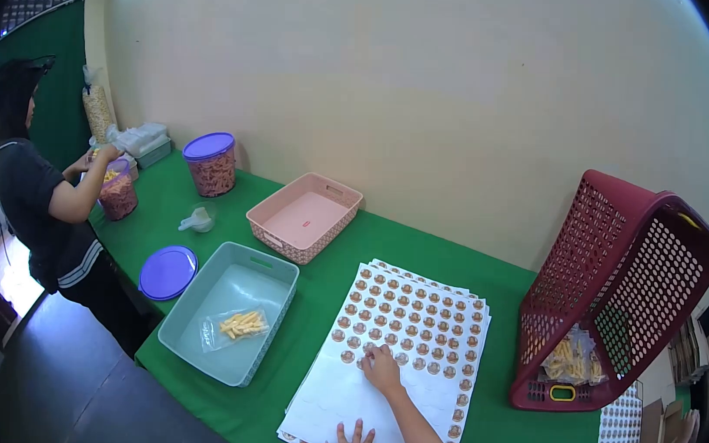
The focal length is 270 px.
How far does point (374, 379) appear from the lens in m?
0.46

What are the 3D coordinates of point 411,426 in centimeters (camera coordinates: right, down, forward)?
(10.0, 34.7, 34.9)

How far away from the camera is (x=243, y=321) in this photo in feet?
1.77

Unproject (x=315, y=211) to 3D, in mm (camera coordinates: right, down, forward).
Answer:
(-127, -33, 864)

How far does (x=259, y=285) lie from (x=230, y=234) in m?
0.28

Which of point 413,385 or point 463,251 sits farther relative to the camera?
point 463,251

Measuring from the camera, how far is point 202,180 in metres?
0.86

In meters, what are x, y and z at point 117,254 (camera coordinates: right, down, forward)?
(-0.815, 0.107, 0.643)

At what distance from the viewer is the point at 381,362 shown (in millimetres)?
475

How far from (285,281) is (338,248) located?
19.8 cm

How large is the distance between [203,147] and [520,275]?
3.825 feet

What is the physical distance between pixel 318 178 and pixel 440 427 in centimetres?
82.3

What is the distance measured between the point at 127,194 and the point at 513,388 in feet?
4.48

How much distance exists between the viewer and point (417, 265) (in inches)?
29.47

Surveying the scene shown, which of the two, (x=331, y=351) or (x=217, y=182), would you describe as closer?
(x=331, y=351)

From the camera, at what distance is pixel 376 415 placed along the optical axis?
0.43 metres

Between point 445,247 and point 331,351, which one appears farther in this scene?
point 445,247

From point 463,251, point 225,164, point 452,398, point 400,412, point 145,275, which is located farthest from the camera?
point 225,164

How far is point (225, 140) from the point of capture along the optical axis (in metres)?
0.85

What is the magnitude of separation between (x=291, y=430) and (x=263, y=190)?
2.708 ft

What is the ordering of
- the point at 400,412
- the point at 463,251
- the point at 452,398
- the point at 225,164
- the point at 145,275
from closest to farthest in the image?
the point at 400,412 < the point at 452,398 < the point at 145,275 < the point at 463,251 < the point at 225,164

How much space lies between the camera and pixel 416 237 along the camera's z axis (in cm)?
82.4

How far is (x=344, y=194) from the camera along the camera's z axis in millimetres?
899
